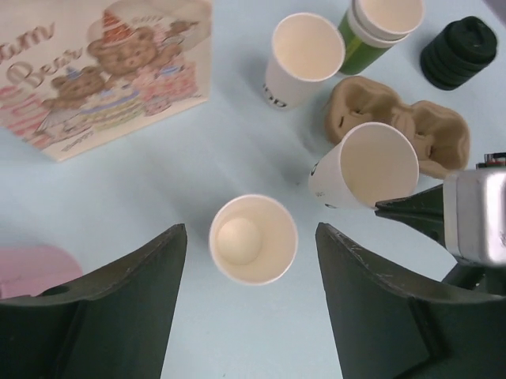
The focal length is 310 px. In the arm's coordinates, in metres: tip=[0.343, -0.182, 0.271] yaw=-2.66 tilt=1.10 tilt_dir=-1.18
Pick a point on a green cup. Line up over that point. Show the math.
Green cup: at (366, 47)
Going straight down, the gripper lands at: (220, 247)
Error right in the image ≈ 0.178 m
Error up in the image ≈ 0.251 m
Image right, in the arm's axes = (cos(yaw), sin(yaw)) = (cos(-2.66), sin(-2.66)) = (-0.886, -0.463)
Image up, in the arm's axes = (-sin(yaw), cos(yaw)) = (0.463, -0.886)
Move = error right * image right + error up * image up = 0.178 * (-0.886, -0.463) + 0.251 * (0.463, -0.886) = (-0.041, -0.305) m
New position = tip + move = (0.343, -0.182) + (-0.041, -0.305) = (0.302, -0.487) m
Distance to move = sqrt((-0.041)^2 + (-0.305)^2) = 0.308 m
Lined up already (within 0.02 m)? 0.308 >= 0.02, so no
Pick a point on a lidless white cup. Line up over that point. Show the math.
Lidless white cup: at (389, 20)
Going straight down, the gripper lands at: (220, 247)
Error right in the image ≈ 0.195 m
Error up in the image ≈ 0.270 m
Image right, in the arm's axes = (cos(yaw), sin(yaw)) = (cos(-2.66), sin(-2.66)) = (-0.886, -0.463)
Image up, in the arm's axes = (-sin(yaw), cos(yaw)) = (0.463, -0.886)
Move = error right * image right + error up * image up = 0.195 * (-0.886, -0.463) + 0.270 * (0.463, -0.886) = (-0.048, -0.330) m
New position = tip + move = (0.343, -0.182) + (-0.048, -0.330) = (0.295, -0.512) m
Distance to move = sqrt((-0.048)^2 + (-0.330)^2) = 0.333 m
Lined up already (within 0.02 m)? 0.333 >= 0.02, so no
